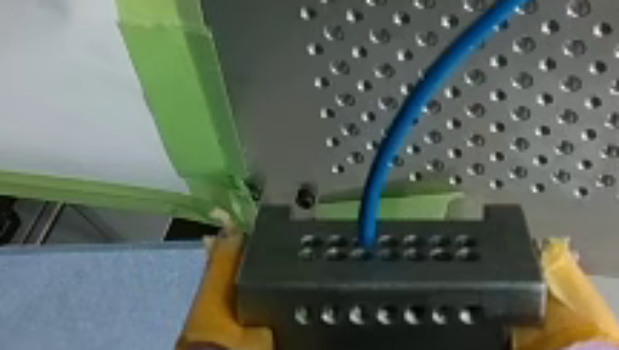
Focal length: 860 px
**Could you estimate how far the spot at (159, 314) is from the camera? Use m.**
Maybe 0.543 m.

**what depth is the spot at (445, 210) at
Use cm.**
Around 43.4 cm.

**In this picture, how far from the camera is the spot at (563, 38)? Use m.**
It's about 0.337 m away.

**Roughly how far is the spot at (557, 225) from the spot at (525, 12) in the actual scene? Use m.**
Somewhere around 0.136 m.

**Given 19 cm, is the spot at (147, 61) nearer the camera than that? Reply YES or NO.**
NO.

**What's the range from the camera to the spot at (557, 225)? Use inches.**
About 16.8 in from the camera.

